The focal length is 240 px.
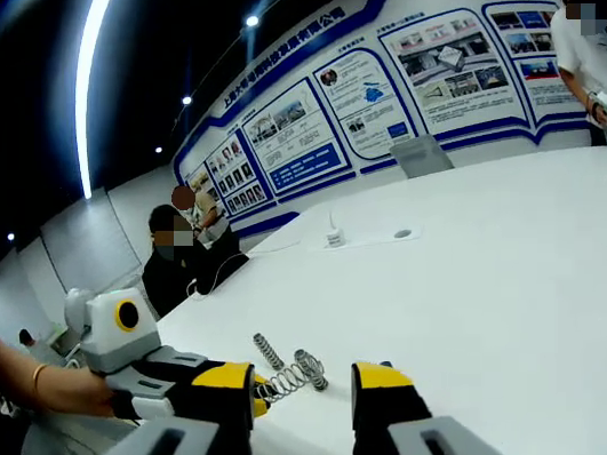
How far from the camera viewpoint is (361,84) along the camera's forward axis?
188.2 cm

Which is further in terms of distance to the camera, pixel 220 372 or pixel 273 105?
pixel 273 105

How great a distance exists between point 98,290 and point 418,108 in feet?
17.663

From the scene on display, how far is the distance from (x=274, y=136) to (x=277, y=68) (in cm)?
84.5

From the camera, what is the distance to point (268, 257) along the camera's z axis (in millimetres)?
789

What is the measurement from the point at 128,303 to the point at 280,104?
272.5 centimetres

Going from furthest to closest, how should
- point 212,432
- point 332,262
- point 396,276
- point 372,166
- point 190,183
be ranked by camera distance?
point 190,183, point 372,166, point 332,262, point 396,276, point 212,432

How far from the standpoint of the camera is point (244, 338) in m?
0.379

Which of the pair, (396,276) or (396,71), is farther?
(396,71)

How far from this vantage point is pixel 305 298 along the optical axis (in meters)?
0.423

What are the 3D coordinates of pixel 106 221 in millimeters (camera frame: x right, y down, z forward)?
(-3744, -236, 3473)

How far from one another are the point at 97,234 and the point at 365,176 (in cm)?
460.5

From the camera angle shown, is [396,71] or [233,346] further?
[396,71]

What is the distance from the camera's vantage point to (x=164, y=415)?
9.7cm

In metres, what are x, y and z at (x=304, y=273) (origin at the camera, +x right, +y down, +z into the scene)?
(0.003, 0.104, 0.532)

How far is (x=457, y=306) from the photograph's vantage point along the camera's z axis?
0.232m

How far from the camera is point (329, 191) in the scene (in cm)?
267.1

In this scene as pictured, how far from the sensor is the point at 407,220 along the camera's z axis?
21.99 inches

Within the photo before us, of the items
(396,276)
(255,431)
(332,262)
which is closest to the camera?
(255,431)

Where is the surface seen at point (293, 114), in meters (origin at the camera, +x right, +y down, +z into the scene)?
(-0.111, -1.241, 2.441)

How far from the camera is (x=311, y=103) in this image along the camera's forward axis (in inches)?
89.07

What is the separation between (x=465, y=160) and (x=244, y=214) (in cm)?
314.7

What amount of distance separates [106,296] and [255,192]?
10.880 ft
